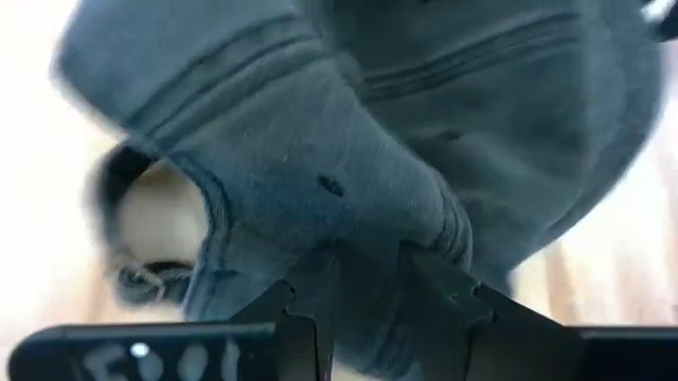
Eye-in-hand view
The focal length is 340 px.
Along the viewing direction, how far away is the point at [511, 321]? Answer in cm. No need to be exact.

6

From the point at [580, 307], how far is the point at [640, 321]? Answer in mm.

45

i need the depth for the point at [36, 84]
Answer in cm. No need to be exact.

12

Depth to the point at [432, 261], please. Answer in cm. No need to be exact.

9

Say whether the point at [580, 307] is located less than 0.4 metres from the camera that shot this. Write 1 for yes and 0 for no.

1

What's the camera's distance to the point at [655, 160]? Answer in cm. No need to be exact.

23

